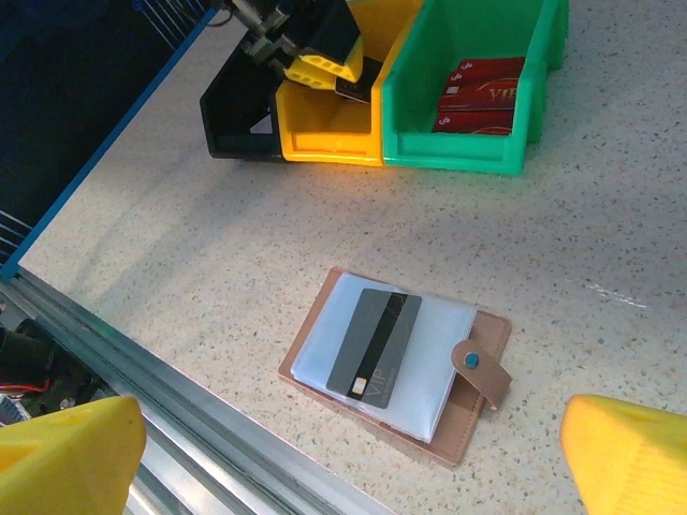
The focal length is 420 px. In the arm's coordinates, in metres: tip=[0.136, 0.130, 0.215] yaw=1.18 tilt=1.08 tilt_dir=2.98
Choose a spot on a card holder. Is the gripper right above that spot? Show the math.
Card holder: at (322, 349)
Spot straight below the gripper: (488, 489)
Offset right in the image: about -0.109 m
Offset up in the image: about 0.103 m
Image right, in the arm's axes = (cos(yaw), sin(yaw)) = (cos(1.18), sin(1.18)) = (0.381, 0.925)
Image up, in the arm's axes = (-sin(yaw), cos(yaw)) = (-0.925, 0.381)
Move = offset right * image right + offset up * image up = -0.109 * (0.381, 0.925) + 0.103 * (-0.925, 0.381) = (-0.137, -0.062) m
Target = tip + move = (0.136, 0.130) + (-0.137, -0.062) = (-0.001, 0.068) m
Length of the move = sqrt((-0.137)^2 + (-0.062)^2) = 0.150 m
Lined up (within 0.02 m)? 0.150 >= 0.02, so no
